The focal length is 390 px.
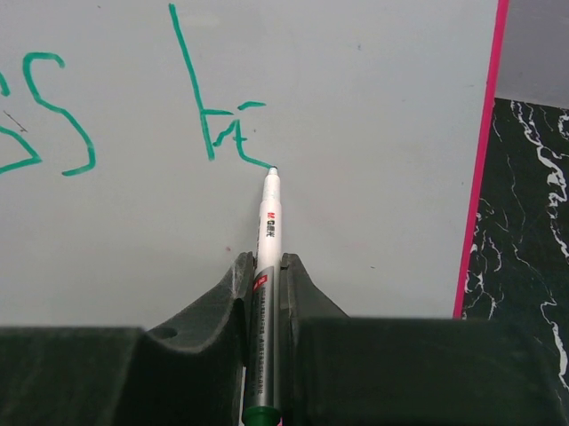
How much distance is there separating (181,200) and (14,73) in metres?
0.086

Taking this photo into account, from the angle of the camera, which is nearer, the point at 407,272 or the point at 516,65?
the point at 407,272

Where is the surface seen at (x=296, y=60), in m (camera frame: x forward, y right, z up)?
(0.180, 0.006, 0.071)

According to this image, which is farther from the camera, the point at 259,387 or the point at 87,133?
the point at 87,133

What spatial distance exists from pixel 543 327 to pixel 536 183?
0.608ft

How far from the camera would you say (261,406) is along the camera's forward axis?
0.285 feet

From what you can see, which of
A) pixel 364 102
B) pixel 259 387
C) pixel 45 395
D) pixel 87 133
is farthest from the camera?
pixel 364 102

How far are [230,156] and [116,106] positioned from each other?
5.5 cm

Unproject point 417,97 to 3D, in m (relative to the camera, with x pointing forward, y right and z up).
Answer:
(0.199, 0.069, 0.060)

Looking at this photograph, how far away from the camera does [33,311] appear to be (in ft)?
0.650

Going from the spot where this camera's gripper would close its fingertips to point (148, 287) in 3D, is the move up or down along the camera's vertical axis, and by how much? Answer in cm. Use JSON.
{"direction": "down", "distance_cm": 2.1}

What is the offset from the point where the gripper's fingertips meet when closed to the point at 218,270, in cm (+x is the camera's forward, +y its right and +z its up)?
(6.0, -3.0, -1.2)

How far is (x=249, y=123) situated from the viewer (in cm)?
18.7

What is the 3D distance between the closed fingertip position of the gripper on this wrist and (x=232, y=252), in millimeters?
62

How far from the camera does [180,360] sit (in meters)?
0.042

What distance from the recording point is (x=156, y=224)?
196mm

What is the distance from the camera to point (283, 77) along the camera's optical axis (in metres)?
0.182

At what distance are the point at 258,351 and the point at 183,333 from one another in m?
0.031

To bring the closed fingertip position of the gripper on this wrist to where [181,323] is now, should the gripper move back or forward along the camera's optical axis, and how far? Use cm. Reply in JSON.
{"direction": "back", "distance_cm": 6.9}

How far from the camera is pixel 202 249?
0.677 ft

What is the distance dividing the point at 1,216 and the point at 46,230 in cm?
1.9

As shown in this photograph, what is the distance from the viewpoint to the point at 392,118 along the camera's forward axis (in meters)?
0.201

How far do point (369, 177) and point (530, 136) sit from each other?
0.409 meters

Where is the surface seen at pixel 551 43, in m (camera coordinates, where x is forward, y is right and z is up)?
(0.483, 0.340, 0.215)

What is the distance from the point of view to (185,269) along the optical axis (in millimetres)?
209

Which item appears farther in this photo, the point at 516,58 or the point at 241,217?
the point at 516,58

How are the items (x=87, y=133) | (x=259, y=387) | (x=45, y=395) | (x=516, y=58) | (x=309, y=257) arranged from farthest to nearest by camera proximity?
(x=516, y=58), (x=309, y=257), (x=87, y=133), (x=259, y=387), (x=45, y=395)
